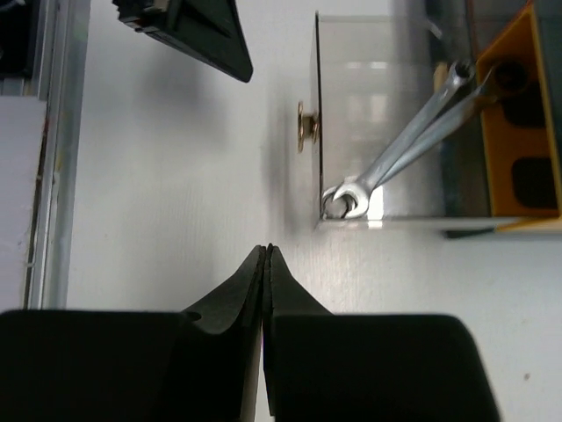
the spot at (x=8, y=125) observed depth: 37 cm
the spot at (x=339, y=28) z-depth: 42 cm
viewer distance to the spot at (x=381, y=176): 30 cm
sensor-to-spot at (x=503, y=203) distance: 30 cm
